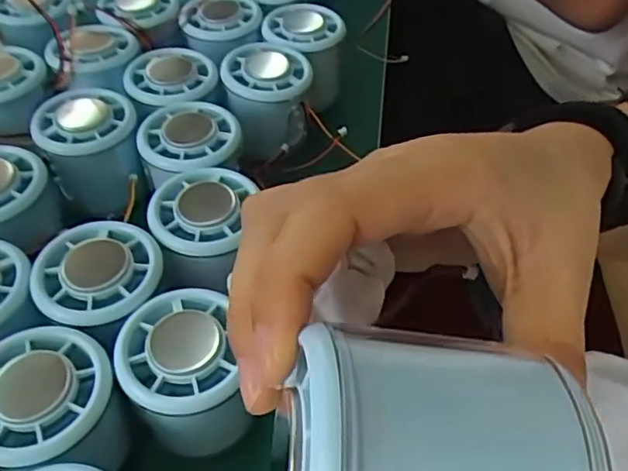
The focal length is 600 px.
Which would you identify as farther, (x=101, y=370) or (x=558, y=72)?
(x=558, y=72)

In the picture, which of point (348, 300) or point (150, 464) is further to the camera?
point (150, 464)

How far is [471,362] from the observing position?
0.438 feet

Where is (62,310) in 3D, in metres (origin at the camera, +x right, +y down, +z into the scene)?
(-0.108, 0.032, 0.257)

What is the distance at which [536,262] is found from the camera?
0.169 m

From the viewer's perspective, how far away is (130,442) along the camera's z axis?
27.5cm

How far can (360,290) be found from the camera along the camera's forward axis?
0.530ft

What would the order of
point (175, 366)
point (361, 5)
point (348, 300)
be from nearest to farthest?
point (348, 300) < point (175, 366) < point (361, 5)

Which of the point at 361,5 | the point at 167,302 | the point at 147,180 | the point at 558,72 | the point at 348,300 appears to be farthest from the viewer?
the point at 361,5

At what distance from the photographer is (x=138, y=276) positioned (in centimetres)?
27.7

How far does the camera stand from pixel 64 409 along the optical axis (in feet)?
0.748

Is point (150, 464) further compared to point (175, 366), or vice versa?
point (150, 464)

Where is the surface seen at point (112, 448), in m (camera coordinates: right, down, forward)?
(-0.091, 0.096, 0.271)

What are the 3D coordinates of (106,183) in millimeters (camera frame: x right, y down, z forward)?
(-123, -31, 354)

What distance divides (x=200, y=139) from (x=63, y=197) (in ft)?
0.319

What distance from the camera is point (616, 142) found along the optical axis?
225mm

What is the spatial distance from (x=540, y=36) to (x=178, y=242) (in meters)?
0.565

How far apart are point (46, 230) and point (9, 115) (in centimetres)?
9.1

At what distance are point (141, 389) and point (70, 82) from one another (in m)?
0.230

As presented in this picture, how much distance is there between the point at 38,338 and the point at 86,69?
0.645 ft

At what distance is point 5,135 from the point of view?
0.370 metres

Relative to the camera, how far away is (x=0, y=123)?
365mm

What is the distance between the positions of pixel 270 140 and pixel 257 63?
0.162 feet
